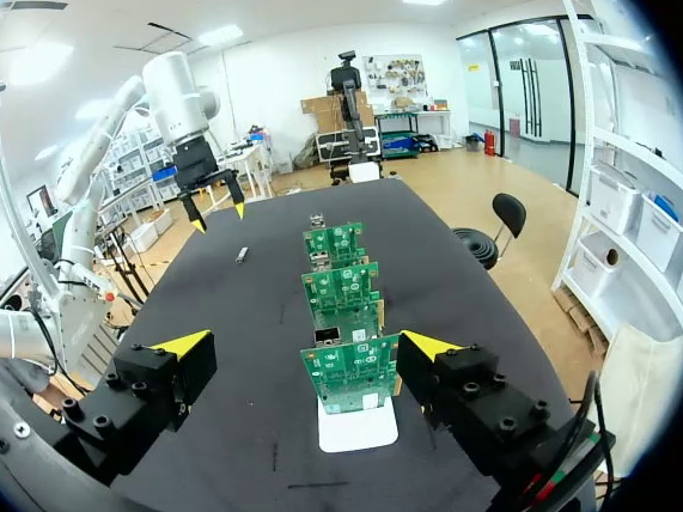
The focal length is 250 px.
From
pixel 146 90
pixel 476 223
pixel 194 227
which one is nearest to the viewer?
pixel 146 90

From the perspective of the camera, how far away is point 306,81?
127.27 inches

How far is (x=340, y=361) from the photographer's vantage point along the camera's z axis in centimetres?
15.6

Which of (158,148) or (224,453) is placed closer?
(224,453)

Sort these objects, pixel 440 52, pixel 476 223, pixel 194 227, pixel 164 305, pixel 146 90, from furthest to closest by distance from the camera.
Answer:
pixel 440 52
pixel 194 227
pixel 476 223
pixel 164 305
pixel 146 90

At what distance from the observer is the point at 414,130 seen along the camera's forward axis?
3735 millimetres

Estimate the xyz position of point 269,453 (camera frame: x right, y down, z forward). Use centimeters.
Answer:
(-6.8, 20.9, 19.6)

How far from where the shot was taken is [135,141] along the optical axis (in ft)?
10.570

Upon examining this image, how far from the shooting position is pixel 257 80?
122.57 inches

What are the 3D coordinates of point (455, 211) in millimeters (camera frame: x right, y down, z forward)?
(1031, -392, 2092)

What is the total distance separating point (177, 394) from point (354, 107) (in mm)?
2487

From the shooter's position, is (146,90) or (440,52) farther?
(440,52)

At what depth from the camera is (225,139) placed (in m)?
3.491

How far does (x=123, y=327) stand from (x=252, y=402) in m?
1.173

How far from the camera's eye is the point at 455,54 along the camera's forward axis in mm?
3110

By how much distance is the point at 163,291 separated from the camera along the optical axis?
450 millimetres

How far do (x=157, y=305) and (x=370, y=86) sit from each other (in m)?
4.210

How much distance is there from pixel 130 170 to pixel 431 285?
5.750 m

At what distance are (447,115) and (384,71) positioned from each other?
1.384 metres

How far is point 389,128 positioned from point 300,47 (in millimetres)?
1984

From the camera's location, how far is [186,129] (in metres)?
0.340

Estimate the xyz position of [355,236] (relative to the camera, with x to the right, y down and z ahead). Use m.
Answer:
(0.016, -0.022, 0.280)

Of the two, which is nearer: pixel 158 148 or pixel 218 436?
pixel 218 436
